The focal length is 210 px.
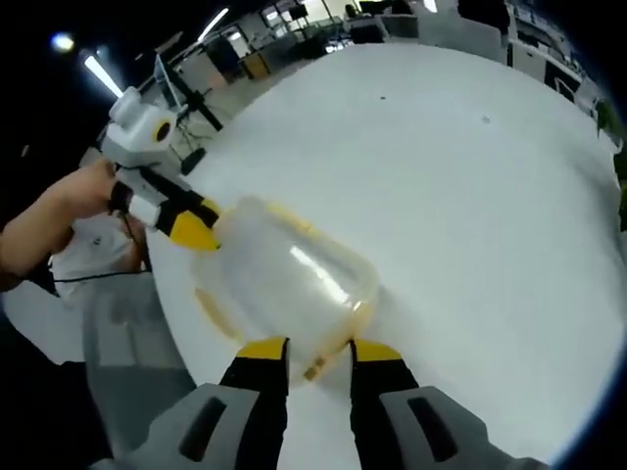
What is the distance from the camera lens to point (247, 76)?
3.923m

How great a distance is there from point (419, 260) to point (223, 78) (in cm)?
618.8

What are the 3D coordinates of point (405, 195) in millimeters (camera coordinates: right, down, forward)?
(104, -54, 226)

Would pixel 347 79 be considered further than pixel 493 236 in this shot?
Yes

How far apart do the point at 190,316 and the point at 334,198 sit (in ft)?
0.937

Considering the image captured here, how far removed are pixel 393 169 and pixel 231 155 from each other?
1.240 ft

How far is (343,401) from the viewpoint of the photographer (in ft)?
0.509

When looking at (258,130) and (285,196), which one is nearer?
(285,196)

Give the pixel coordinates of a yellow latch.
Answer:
(315, 369)

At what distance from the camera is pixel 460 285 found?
0.162 metres

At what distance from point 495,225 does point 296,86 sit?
651 mm

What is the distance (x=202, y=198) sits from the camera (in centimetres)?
21.9

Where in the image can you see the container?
(284, 279)

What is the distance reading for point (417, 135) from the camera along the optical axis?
26.0 centimetres

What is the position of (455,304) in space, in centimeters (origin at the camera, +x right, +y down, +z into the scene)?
(13.0, 6.0, 15.8)

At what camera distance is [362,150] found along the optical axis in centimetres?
28.3

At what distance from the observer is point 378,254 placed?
210 mm

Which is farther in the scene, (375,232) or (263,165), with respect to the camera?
(263,165)

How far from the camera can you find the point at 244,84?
365.7 centimetres
